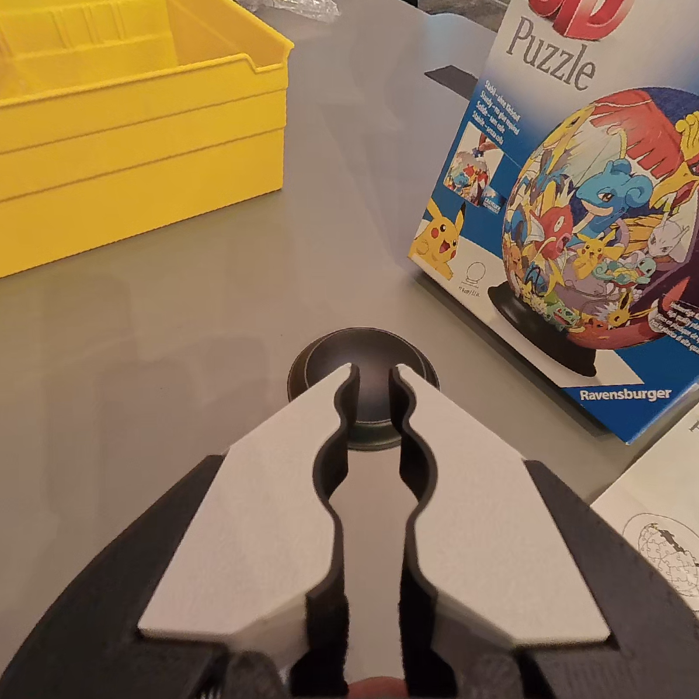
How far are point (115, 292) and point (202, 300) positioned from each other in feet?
0.189

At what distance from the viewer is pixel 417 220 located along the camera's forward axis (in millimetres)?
404

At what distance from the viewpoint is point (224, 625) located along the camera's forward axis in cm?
6.0

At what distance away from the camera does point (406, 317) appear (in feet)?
1.076

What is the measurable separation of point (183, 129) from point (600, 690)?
363 mm

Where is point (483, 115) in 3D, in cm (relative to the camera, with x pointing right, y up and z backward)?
(7.7, 12.9, -28.6)

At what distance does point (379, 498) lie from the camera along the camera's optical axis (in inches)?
9.32

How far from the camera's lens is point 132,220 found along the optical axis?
36.0 centimetres

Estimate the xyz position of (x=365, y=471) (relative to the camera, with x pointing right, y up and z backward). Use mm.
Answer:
(9, -68, -247)

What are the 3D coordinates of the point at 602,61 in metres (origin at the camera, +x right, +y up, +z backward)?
(0.119, 0.131, -0.236)

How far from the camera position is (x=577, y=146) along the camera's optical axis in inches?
9.79

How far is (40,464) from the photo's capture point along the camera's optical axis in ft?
0.798

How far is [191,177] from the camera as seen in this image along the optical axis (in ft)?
1.191

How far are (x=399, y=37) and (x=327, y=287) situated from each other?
1.616ft

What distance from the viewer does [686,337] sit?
8.66 inches
